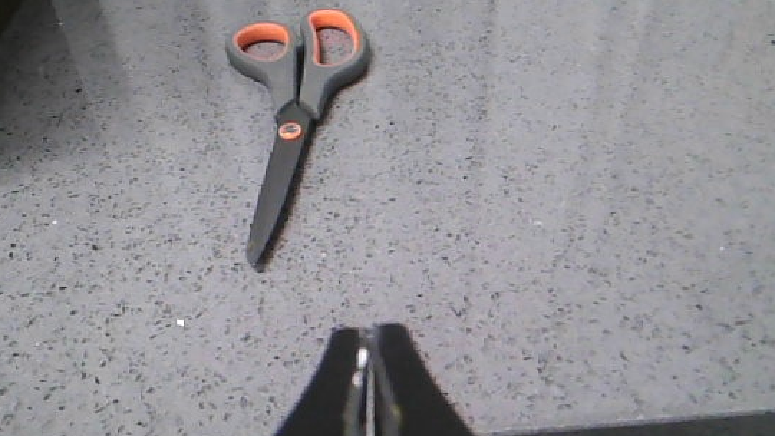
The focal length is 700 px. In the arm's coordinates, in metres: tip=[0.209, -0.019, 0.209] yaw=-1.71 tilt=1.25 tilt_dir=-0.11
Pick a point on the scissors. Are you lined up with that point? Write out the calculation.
Scissors: pixel (300, 82)
Going straight down, the gripper lands: below the picture
Error right in the picture ≈ -0.040 m
Error up in the picture ≈ 0.250 m
Picture right, in the arm's axes = (cos(yaw), sin(yaw)) = (cos(-1.71), sin(-1.71)) = (-0.139, -0.990)
Picture up, in the arm's axes = (-sin(yaw), cos(yaw)) = (0.990, -0.139)
Move = error right × picture right + error up × picture up = -0.040 × (-0.139, -0.990) + 0.250 × (0.990, -0.139) = (0.253, 0.005) m
Goal = tip + move = (0.209, -0.019) + (0.253, 0.005) = (0.462, -0.014) m
Length of the move = √(0.253² + 0.005²) = 0.253 m
Lined up (within 0.02 m)? 0.253 ≥ 0.02, so no
